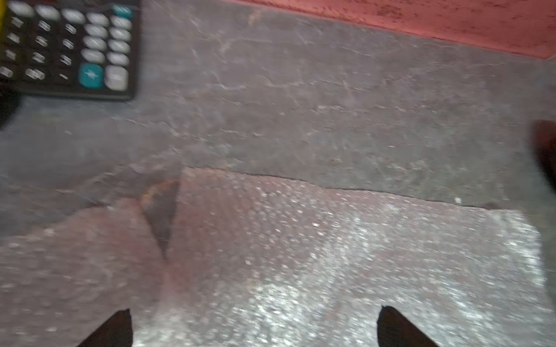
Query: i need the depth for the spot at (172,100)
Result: The spot at (172,100) sits 25.7 centimeters from the camera.
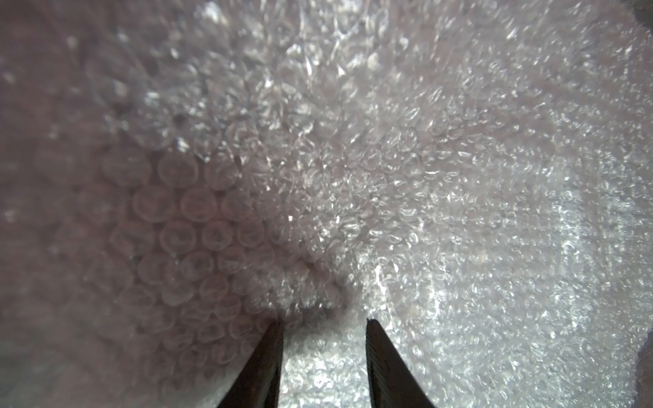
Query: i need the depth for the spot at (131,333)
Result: The spot at (131,333) sits 7.8 centimeters from the camera.
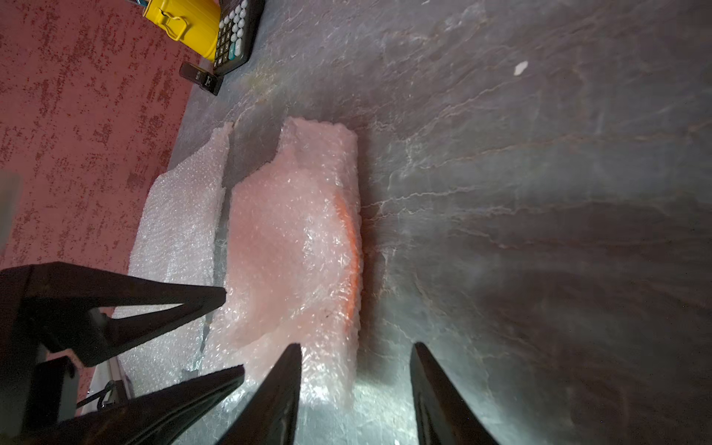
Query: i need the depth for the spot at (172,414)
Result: The spot at (172,414) sits 10.6 centimeters from the camera.
